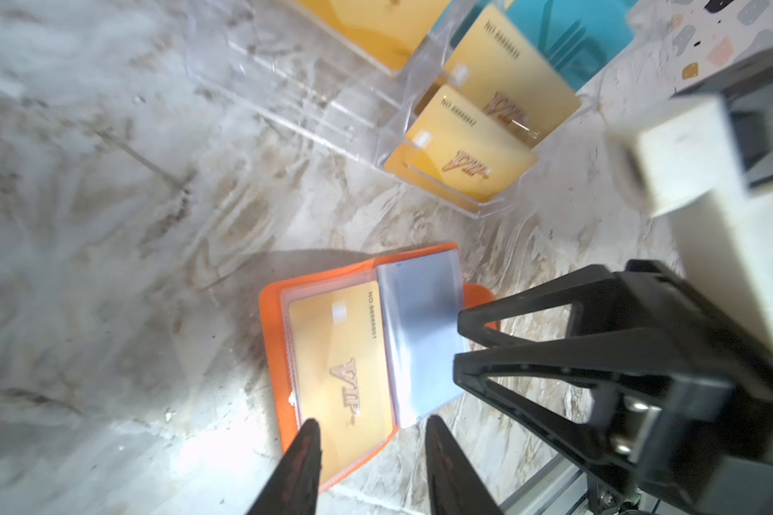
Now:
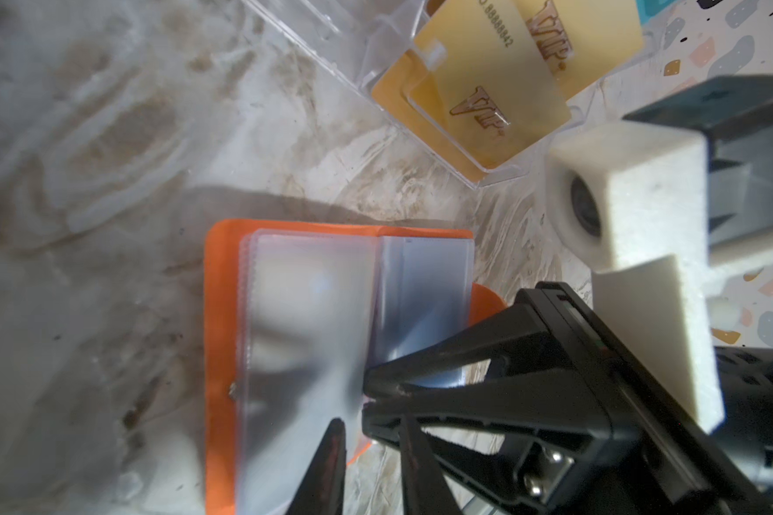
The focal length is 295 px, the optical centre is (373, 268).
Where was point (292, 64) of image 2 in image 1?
[331, 161]
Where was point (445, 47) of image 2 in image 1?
[429, 133]
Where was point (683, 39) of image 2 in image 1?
[697, 43]
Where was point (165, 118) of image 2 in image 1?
[263, 207]
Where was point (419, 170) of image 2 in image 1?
[426, 211]
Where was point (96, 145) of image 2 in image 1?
[231, 228]
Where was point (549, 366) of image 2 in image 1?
moved
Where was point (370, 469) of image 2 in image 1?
[408, 448]
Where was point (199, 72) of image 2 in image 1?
[279, 178]
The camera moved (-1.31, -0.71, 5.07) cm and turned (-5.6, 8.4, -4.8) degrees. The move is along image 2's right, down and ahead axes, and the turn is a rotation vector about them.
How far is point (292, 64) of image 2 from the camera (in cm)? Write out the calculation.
Match in image 1: (331, 161)
Lens distortion: small, but non-square pixels can throw off triangulation
Depth by eye ≈ 10.6 cm
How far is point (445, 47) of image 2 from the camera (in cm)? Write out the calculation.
Match in image 1: (429, 133)
Lens distortion: small, but non-square pixels can throw off triangulation
Depth by eye ≈ 11.1 cm
